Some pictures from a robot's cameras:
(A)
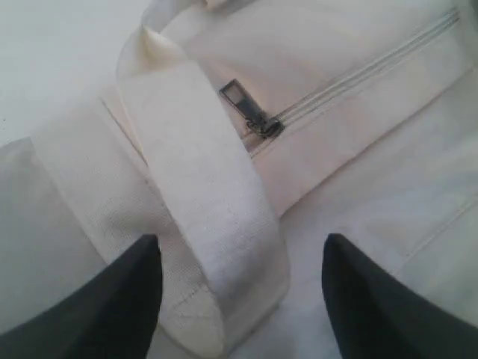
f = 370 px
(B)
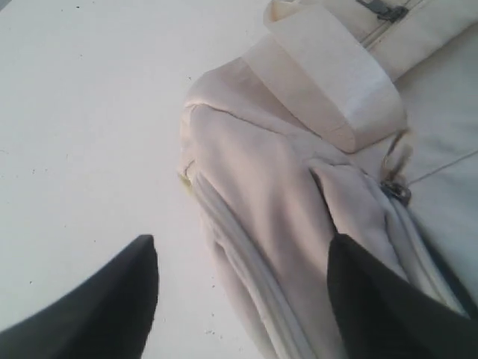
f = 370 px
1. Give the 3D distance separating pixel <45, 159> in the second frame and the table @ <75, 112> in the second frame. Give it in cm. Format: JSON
{"estimate_cm": 6.0}
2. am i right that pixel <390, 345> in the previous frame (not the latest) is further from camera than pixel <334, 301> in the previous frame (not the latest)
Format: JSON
{"estimate": false}
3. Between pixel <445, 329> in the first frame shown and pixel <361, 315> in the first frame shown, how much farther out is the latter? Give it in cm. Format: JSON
{"estimate_cm": 2.1}
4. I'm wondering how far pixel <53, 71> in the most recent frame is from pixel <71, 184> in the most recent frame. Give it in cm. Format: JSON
{"estimate_cm": 12.9}
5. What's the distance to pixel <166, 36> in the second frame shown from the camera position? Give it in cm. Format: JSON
{"estimate_cm": 36.5}
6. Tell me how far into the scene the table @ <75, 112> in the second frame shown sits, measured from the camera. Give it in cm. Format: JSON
{"estimate_cm": 39.2}
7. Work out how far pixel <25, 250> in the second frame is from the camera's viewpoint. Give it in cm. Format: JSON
{"estimate_cm": 39.1}
